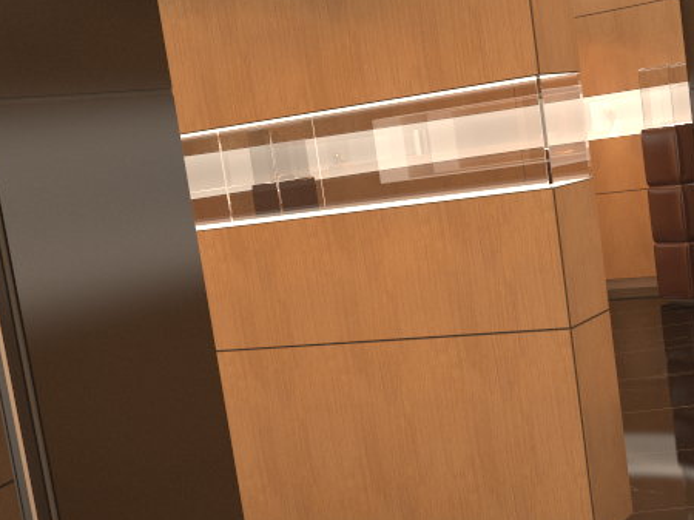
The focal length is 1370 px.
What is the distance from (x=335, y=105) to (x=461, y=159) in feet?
1.88

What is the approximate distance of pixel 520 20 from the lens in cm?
493

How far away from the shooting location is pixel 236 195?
18.6 ft

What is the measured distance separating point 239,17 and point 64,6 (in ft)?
12.1

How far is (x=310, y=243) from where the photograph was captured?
18.1ft

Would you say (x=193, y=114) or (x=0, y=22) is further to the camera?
(x=193, y=114)

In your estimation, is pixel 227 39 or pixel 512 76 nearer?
pixel 512 76

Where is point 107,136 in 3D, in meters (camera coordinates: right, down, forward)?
(-0.33, -0.17, 1.94)

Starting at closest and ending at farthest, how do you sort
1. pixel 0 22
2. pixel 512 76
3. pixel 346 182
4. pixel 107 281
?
1. pixel 0 22
2. pixel 107 281
3. pixel 512 76
4. pixel 346 182

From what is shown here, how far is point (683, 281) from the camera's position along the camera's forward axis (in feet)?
38.0

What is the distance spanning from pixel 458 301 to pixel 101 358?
134 inches

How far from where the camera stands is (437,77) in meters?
5.13

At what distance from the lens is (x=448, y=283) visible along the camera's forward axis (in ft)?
17.1

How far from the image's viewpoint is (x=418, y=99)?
5182mm

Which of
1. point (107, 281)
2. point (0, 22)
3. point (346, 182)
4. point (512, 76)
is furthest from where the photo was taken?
point (346, 182)

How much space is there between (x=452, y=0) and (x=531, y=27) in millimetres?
324

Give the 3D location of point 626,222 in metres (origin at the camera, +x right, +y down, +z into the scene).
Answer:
(2.66, -0.35, 13.03)

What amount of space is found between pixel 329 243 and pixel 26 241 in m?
3.70

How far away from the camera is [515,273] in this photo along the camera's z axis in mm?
5070

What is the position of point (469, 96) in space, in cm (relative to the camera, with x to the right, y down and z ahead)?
(45, -60, 507)

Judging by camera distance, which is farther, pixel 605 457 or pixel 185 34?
pixel 185 34

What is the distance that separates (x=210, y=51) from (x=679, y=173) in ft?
22.0

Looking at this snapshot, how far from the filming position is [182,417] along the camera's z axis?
79.5 inches
